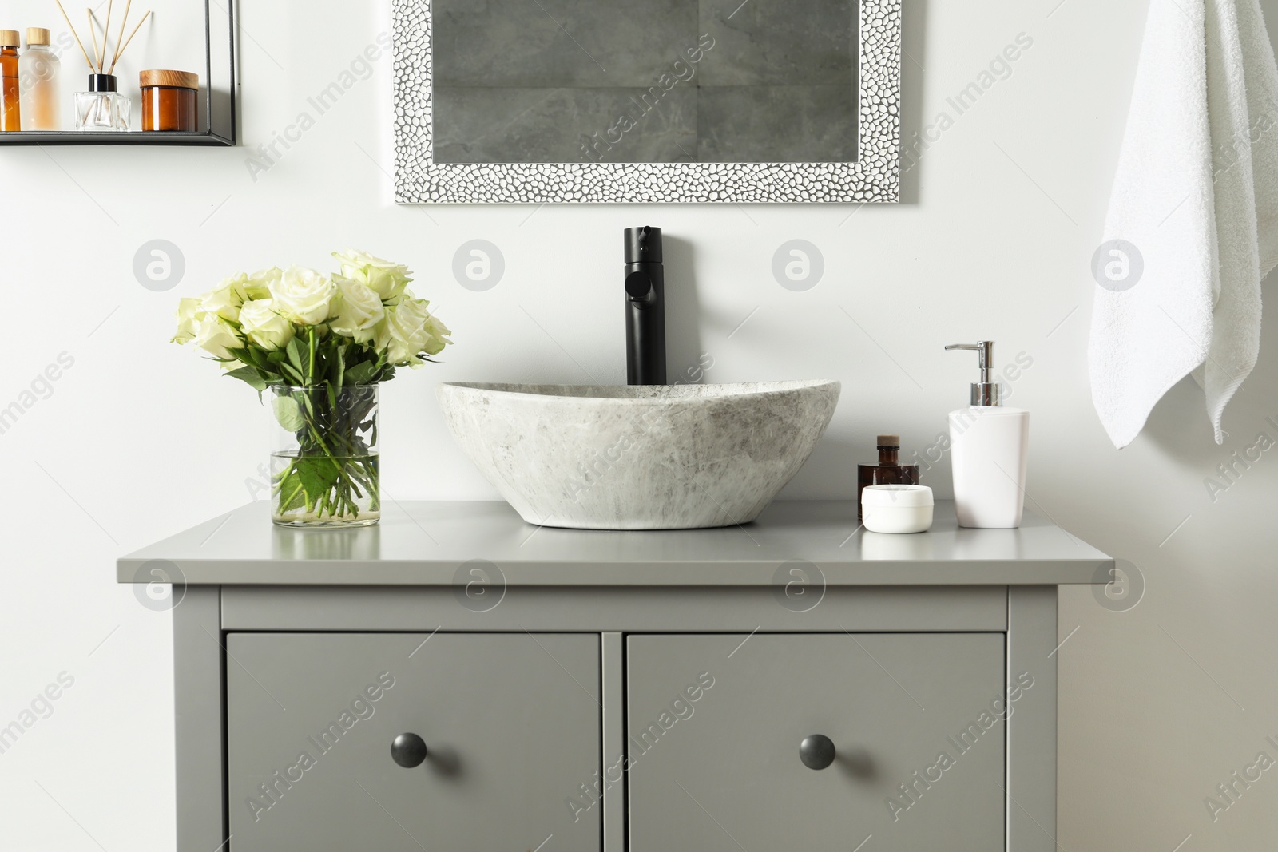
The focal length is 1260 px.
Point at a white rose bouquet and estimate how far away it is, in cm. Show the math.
Pixel: (319, 370)
Endpoints: (300, 267), (342, 523)
Size in the image = √((342 - 300)² + (523 - 267)²) = 259 px
Actual size ≈ 25.3 cm
Distance from the camera = focal length · actual size / size in the image = 1260 · 25.3 / 259 = 123.1 cm
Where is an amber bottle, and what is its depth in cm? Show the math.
Pixel: (885, 469)
Endpoints: (856, 519), (900, 436)
Size in the image = √((900 - 856)² + (519 - 436)²) = 94 px
Actual size ≈ 9.8 cm
Distance from the camera = focal length · actual size / size in the image = 1260 · 9.8 / 94 = 131.4 cm
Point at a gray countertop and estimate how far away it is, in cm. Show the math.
Pixel: (615, 555)
Endpoints: (117, 562), (1105, 562)
Size in the image = 1105 - 117 = 988 px
Actual size ≈ 86.7 cm
Distance from the camera = focal length · actual size / size in the image = 1260 · 86.7 / 988 = 110.6 cm
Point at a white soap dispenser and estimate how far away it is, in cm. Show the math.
Pixel: (988, 451)
Endpoints: (983, 340), (992, 526)
Size in the image = √((992 - 983)² + (526 - 340)²) = 186 px
Actual size ≈ 18.3 cm
Distance from the camera = focal length · actual size / size in the image = 1260 · 18.3 / 186 = 124.0 cm
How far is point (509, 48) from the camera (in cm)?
145.5
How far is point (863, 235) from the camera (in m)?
1.47
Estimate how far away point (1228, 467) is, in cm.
148.0
